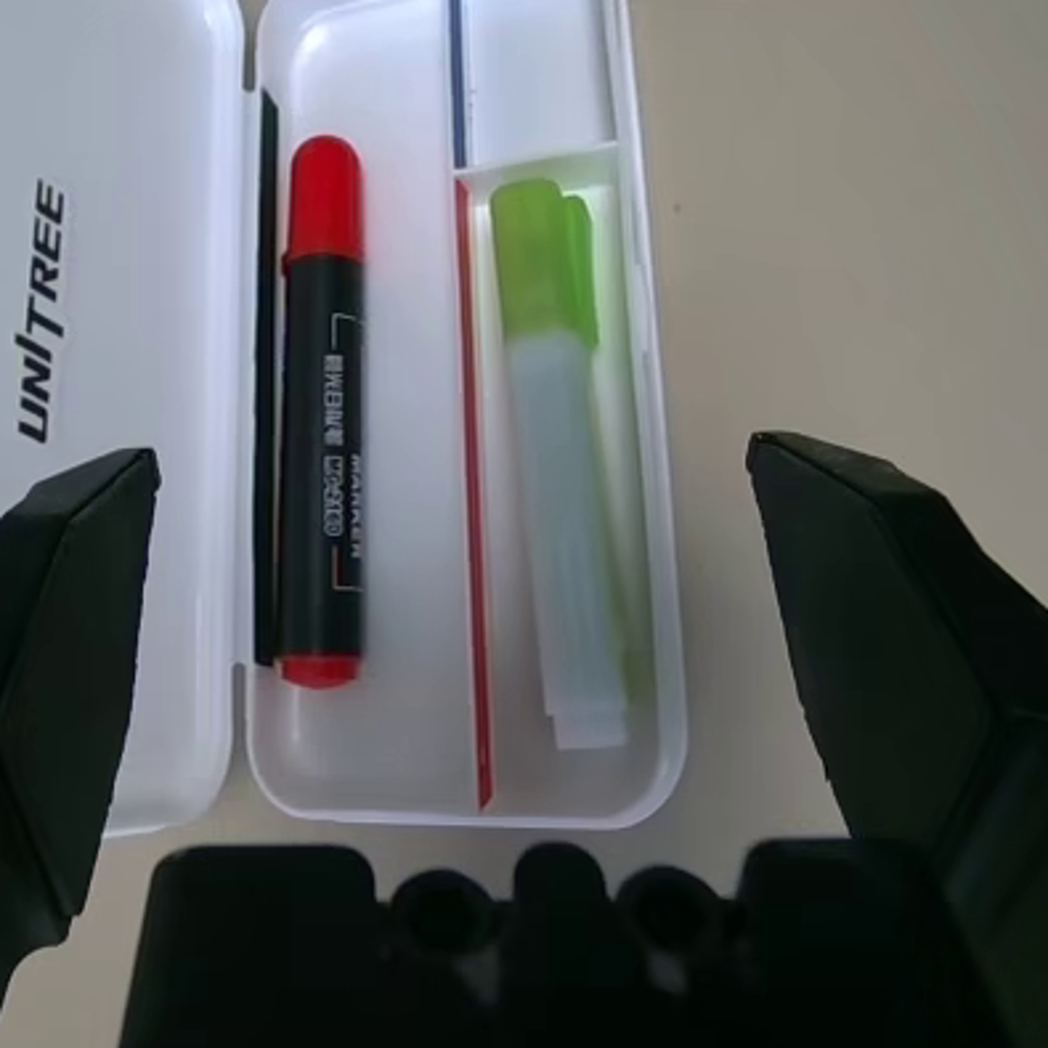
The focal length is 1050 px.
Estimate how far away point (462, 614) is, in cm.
21.0
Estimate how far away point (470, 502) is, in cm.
21.3
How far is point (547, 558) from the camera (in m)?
0.20
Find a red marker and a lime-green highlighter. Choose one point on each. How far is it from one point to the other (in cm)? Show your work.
Red marker: pixel (322, 439), depth ≈ 21.6 cm
Lime-green highlighter: pixel (563, 465), depth ≈ 20.0 cm
Offset in the image plane ≈ 4.7 cm
Depth offset = 21.6 − 20.0 = 1.6 cm
Straight-line distance = √(offset in the image plane² + depth offset²) = √(4.7² + 1.6²) = 5.0 cm
